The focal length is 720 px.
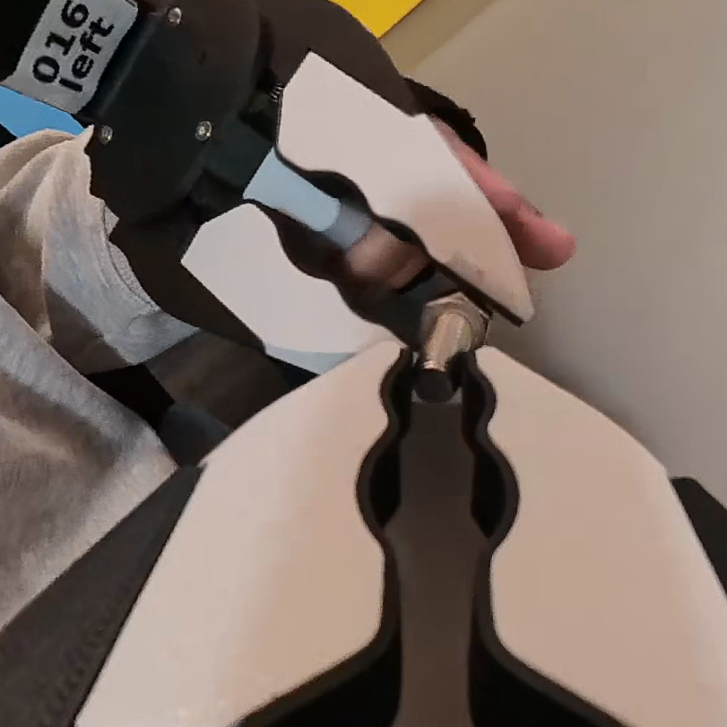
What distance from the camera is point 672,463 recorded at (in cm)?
18.5

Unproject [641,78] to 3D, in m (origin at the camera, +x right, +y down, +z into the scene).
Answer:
(0.116, -0.117, 0.293)

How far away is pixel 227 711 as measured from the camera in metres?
0.07

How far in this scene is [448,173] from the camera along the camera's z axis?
0.17 m

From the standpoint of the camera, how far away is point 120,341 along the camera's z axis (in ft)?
1.31

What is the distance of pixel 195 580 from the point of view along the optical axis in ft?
0.27

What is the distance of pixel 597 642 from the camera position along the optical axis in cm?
7.0

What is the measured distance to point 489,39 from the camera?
403mm

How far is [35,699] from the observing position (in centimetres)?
6.9

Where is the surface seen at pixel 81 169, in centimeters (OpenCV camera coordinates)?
(-13.2, -9.1, 36.7)

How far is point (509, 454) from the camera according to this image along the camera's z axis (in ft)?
0.32
